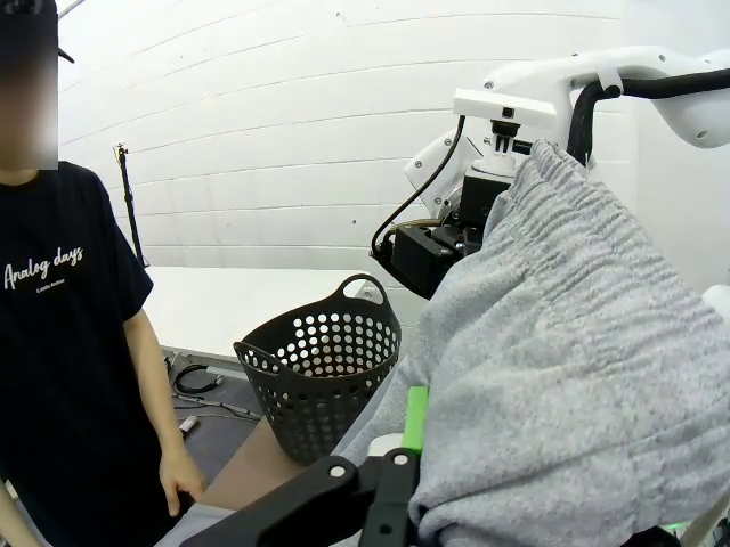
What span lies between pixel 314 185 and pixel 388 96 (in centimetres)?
51.0

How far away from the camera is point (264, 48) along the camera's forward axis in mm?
1669

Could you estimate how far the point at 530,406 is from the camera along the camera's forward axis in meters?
0.079

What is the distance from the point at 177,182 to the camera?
2.003 meters

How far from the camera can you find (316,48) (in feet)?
5.304

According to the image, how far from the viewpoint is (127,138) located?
6.555ft

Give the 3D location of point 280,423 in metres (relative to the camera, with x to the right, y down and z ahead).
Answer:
(-0.122, 0.209, 0.562)

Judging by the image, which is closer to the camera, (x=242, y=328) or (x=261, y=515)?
(x=261, y=515)

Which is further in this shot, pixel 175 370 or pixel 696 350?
pixel 175 370

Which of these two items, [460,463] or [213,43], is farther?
[213,43]

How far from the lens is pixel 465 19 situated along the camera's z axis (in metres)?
1.420

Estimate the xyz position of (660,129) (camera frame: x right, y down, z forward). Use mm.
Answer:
(1204, -608, 1288)

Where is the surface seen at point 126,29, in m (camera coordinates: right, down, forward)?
(-1.352, -1.417, 1.747)

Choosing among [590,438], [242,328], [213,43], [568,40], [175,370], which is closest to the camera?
[590,438]

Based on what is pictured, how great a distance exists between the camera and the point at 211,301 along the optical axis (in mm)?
1260

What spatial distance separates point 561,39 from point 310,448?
1.685 metres

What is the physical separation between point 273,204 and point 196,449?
125.9cm

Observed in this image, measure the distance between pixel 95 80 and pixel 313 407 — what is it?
2489mm

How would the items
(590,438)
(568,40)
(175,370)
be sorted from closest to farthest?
(590,438) < (568,40) < (175,370)

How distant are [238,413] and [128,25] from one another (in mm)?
2260

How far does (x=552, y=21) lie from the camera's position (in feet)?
4.328

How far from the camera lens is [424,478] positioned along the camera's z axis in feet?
0.281

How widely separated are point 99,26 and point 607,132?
2.745 m
